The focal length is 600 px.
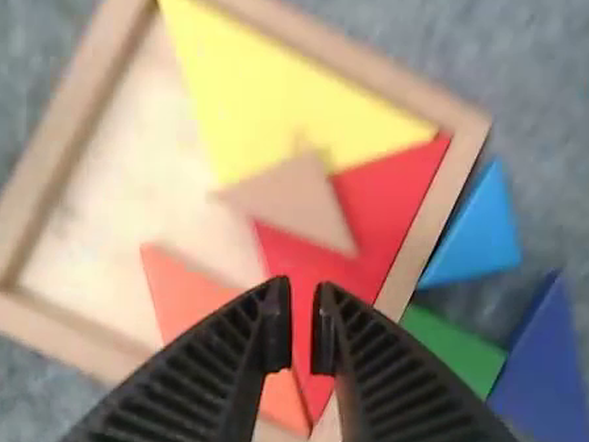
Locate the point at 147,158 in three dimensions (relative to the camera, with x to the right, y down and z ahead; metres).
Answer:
(-0.046, -0.020, 0.188)

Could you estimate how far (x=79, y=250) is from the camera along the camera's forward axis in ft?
0.616

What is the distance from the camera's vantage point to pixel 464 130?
0.611 ft

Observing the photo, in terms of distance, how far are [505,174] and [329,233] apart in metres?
0.064

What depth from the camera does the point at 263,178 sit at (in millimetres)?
183

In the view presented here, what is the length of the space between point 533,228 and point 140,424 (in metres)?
0.152

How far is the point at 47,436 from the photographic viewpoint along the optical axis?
0.625 feet

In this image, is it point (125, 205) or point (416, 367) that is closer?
point (416, 367)

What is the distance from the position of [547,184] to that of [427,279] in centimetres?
5.4

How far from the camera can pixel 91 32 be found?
0.596 feet

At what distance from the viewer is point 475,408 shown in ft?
0.298

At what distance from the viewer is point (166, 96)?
0.188m

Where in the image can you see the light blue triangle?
(475, 233)

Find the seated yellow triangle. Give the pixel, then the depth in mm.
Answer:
(258, 98), 184 mm

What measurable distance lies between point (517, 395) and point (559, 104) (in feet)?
0.316

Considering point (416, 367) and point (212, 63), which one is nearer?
point (416, 367)

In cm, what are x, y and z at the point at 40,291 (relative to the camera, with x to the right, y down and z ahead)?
(-7.8, 2.1, 18.8)

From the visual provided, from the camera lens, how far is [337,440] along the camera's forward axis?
7.30 inches
